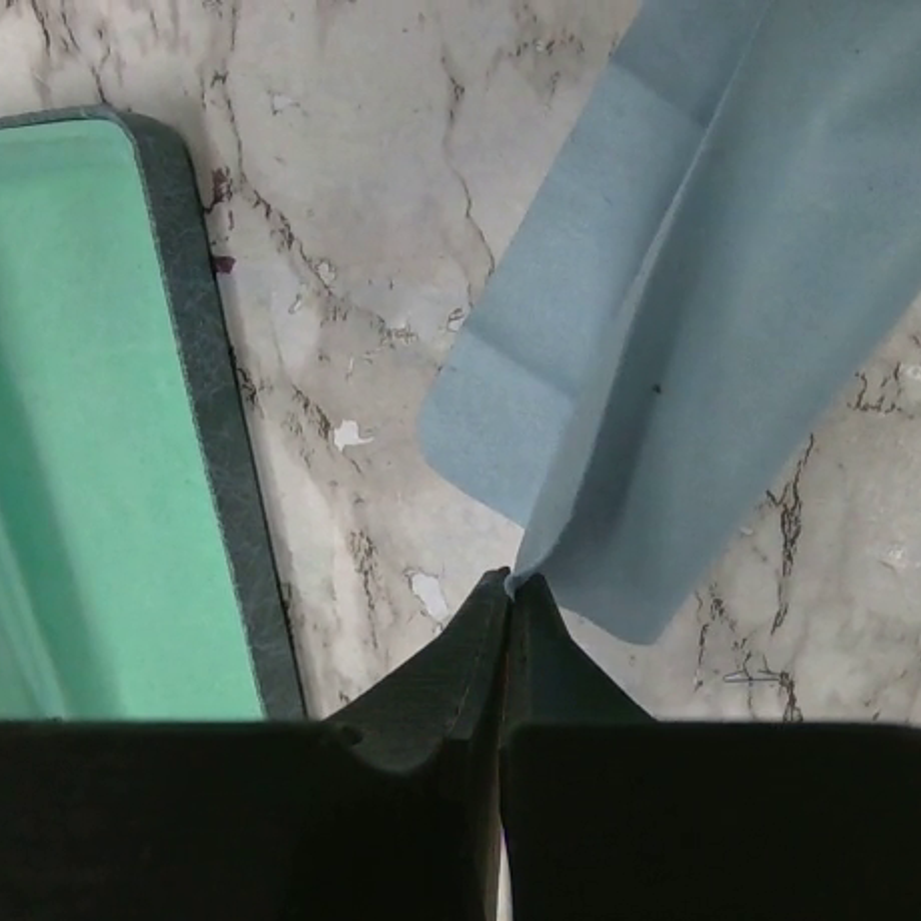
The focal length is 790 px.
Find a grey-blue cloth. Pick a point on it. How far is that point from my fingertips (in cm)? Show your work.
Where the fingertips would meet: at (515, 589), depth ≈ 14.9 cm
Grey-blue cloth: at (773, 169), depth ≈ 13.5 cm
Ahead = object depth - fingertip depth = 13.5 - 14.9 = -1.4 cm
Right of the fingertips ≈ 4.5 cm
Down from the fingertips ≈ -7.4 cm
Distance = √(ahead² + right² + down²) = √((-1.4)² + 4.5² + (-7.4)²) = 8.8 cm
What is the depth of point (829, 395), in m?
0.147
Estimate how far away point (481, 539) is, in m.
0.177
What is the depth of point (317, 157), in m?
0.155
